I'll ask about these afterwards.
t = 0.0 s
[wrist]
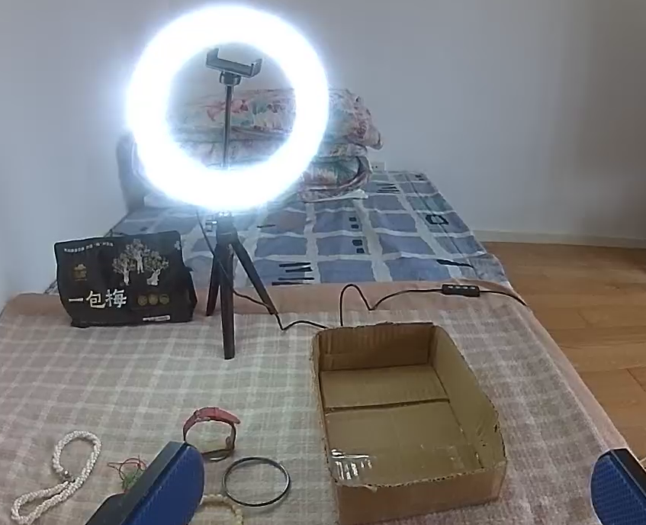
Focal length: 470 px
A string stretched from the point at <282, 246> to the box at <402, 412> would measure 24.9 inches.
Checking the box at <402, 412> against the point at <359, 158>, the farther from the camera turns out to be the point at <359, 158>.
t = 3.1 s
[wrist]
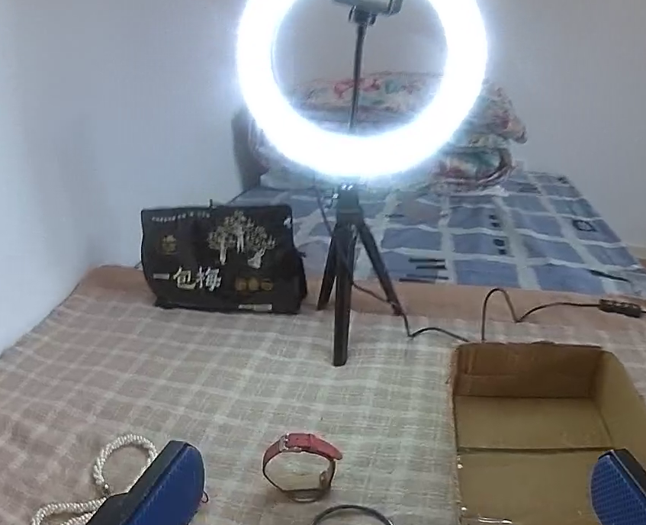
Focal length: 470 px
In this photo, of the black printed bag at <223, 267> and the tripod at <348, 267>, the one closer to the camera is the tripod.
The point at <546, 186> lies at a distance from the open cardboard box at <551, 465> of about 48.1 inches.
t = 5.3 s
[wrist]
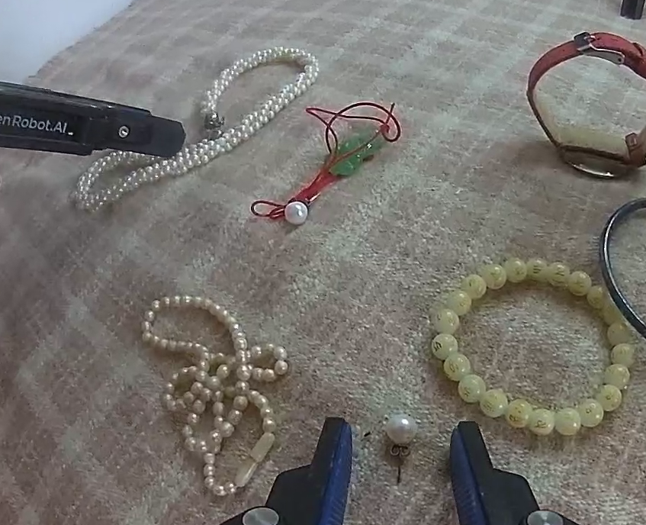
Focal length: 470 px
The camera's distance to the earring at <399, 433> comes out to 4.8 inches.
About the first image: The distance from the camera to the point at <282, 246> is 43.2 inches.
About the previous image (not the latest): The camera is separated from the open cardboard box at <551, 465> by 13.7 inches.
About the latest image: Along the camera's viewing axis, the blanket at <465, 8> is 10.7 inches out.
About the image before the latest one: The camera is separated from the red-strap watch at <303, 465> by 15.4 inches.
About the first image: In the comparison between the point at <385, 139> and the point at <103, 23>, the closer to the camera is the point at <103, 23>.
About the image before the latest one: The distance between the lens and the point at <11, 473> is 14.5 inches.
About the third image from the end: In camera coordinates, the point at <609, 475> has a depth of 3.3 inches.
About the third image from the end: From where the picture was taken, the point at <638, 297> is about 58.9 inches away.
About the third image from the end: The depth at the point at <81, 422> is 20.6 inches.
